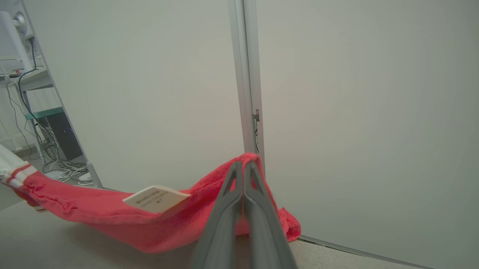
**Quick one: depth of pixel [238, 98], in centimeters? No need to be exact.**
about 52 cm

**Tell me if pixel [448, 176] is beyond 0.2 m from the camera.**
yes

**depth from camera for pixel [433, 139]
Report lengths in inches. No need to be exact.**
about 14 in

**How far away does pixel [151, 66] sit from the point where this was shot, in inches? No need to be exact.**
about 24 in

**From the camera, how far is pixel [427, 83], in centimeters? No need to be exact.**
about 33 cm

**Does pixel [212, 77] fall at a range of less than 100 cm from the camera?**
yes

